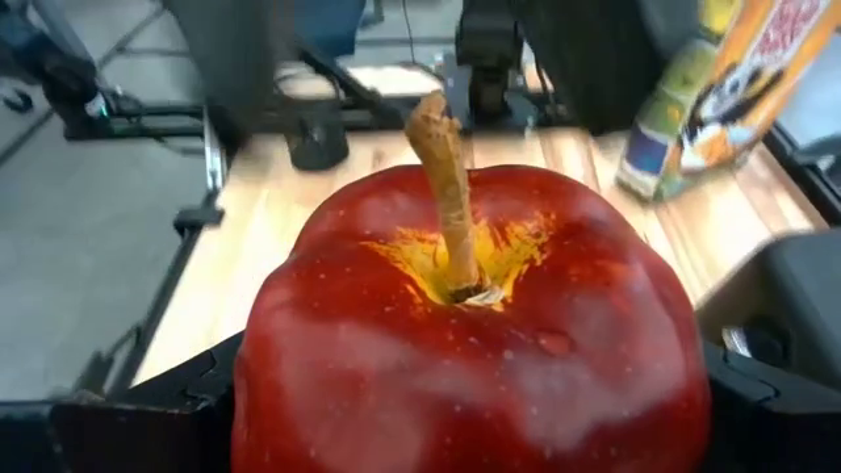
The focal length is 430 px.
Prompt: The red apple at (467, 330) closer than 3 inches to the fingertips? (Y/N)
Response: Y

